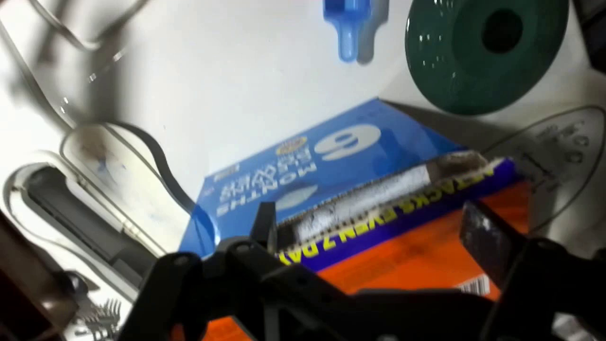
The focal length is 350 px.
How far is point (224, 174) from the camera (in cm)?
49.1
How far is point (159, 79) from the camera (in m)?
0.471
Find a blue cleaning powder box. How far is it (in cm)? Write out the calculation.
Pixel: (371, 142)
Opposite edges: (190, 218), (419, 123)
Apparent span = √((419 - 190)² + (218 - 123)²) = 248 px
Physical span ≈ 27.8 cm
Depth = focal length · physical span / apparent span = 350 · 27.8 / 248 = 39.2 cm
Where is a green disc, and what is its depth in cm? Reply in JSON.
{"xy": [483, 43], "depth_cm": 48.9}
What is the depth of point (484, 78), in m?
0.508
